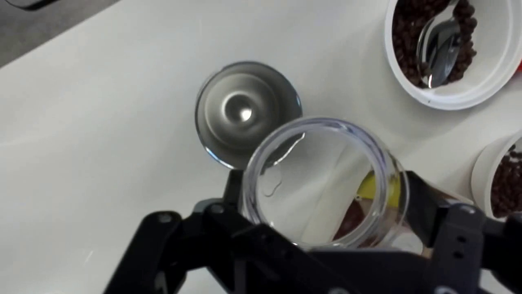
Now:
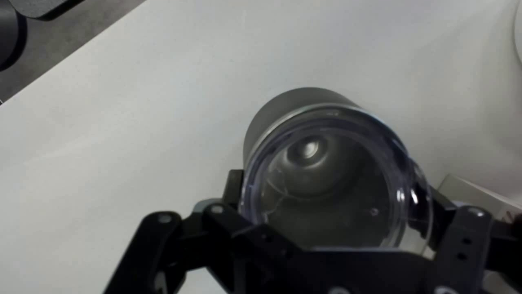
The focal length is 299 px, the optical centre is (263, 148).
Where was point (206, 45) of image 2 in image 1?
[170, 39]
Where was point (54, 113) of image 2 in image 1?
[41, 85]
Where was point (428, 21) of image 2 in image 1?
[329, 33]
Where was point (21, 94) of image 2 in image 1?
[13, 69]
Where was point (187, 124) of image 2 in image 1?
[153, 99]
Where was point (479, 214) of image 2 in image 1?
on the gripper
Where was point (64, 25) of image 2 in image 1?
[19, 27]
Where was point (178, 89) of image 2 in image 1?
[146, 71]
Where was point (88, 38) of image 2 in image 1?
[44, 41]
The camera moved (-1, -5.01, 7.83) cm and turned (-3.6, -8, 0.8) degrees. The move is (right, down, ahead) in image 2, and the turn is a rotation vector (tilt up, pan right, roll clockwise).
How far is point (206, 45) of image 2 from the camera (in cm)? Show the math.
Same point in image 1: (170, 39)
Lens distortion: small
Without the rotation = (170, 39) rotated by (3.6, 8, -0.8) degrees = (211, 22)
Disparity in y = 22 - 45 = -23 px
Pixels from centre = 22 - 148 = -126 px
Depth = (focal length × move down - pixels from centre × move ahead) / disparity = (299 × (-5.01) - (-126) × 7.83) / (-23) = (-1497.99 - (-986.58)) / (-23) = -511.41 / (-23) = 22.2 cm
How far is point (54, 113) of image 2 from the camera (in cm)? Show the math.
Same point in image 1: (41, 85)
Lens distortion: small
Without the rotation = (41, 85) rotated by (3.6, 8, -0.8) degrees = (97, 74)
Disparity in x = 97 - 54 = 43 px
Pixels from centre = 97 - 263 = -166 px
Depth = (focal length × move right - pixels from centre × move ahead) / disparity = (299 × (-1) - (-166) × 7.83) / 43 = (-299 - (-1299.78)) / 43 = 1000.78 / 43 = 23.3 cm
